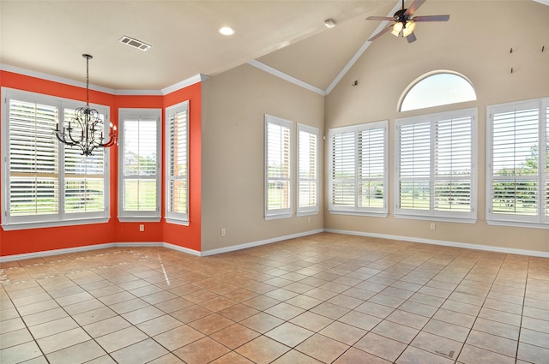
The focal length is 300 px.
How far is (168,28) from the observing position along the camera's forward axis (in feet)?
11.5

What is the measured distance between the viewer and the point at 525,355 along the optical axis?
221cm

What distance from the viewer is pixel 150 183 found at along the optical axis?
5.89 metres

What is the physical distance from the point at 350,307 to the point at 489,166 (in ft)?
14.1

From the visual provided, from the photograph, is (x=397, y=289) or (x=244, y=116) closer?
(x=397, y=289)

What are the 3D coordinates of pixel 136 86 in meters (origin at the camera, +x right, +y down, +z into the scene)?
(-2.58, -1.78, 5.68)

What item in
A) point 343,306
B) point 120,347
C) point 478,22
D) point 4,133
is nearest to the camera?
point 120,347

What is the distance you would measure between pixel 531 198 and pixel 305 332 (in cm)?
500

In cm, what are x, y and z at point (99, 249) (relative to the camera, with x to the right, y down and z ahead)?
(-325, 125, 562)

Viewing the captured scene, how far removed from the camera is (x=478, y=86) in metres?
5.71

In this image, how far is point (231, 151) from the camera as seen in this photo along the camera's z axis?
218 inches

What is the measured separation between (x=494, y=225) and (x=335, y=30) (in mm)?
4797

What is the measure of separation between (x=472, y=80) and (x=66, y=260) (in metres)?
7.79

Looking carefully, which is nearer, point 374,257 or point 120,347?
point 120,347

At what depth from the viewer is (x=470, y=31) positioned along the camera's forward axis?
5.72m

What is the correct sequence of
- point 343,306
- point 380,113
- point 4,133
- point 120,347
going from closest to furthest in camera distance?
1. point 120,347
2. point 343,306
3. point 4,133
4. point 380,113

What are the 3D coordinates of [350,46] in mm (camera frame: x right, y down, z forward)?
(1699, -3033, 6793)

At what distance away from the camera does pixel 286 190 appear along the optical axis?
6648 millimetres

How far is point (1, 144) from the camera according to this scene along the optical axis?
453 cm

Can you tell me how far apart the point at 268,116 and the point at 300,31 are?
8.62 feet

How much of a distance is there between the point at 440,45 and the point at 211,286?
20.3 ft

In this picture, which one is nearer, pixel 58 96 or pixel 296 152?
pixel 58 96

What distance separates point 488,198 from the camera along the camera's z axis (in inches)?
219
